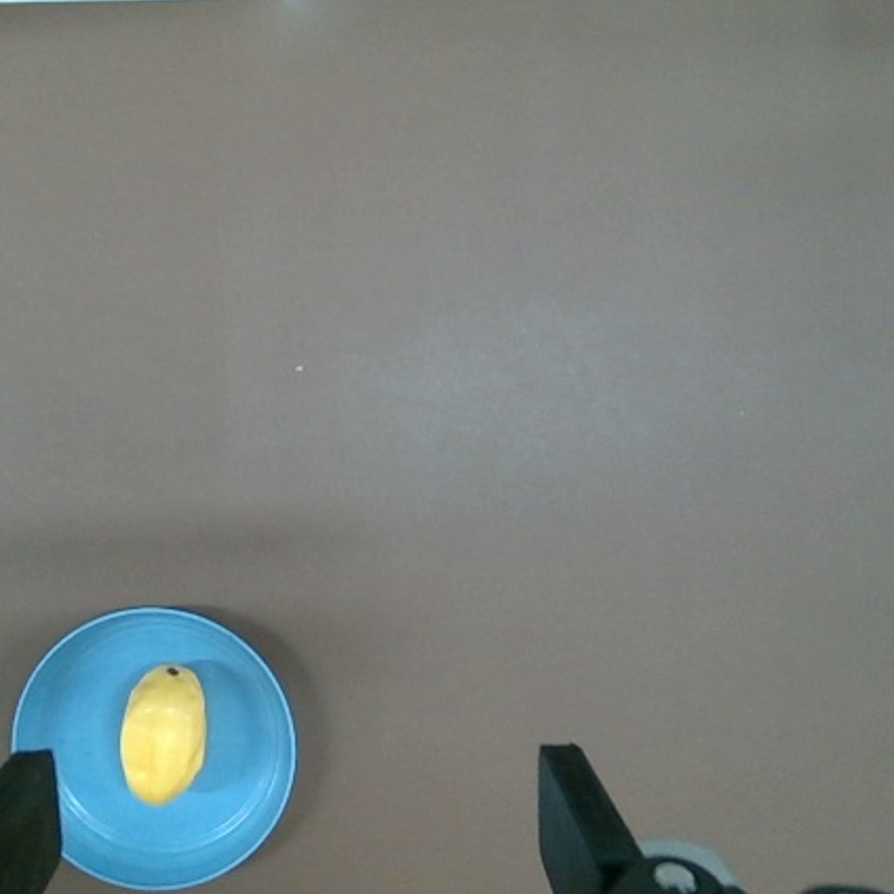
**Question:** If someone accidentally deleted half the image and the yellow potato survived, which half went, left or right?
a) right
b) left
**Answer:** a

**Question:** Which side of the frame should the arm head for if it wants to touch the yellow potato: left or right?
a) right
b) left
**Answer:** b

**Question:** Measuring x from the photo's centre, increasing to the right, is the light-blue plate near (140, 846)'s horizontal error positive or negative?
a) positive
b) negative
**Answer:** b

